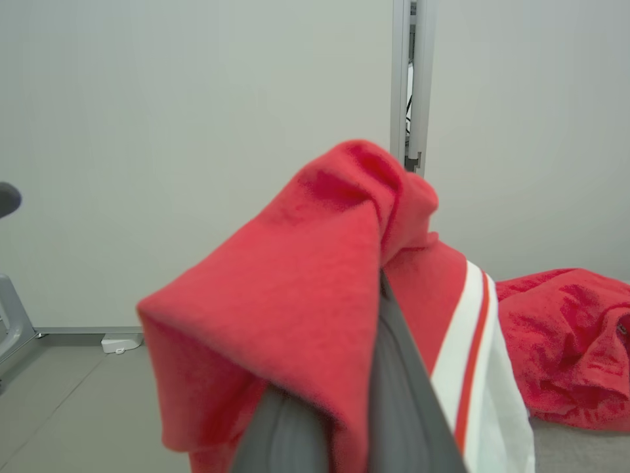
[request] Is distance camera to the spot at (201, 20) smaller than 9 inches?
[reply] no
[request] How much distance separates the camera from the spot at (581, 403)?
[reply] 8.0 inches
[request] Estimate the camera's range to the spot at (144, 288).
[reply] 32.4 inches
